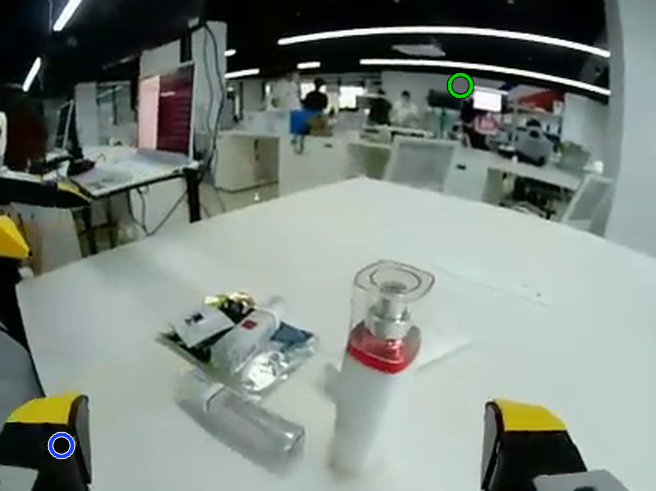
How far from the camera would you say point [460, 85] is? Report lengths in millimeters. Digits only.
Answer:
5157
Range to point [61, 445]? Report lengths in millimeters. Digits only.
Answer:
54
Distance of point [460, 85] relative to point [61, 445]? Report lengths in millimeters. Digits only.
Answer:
6345
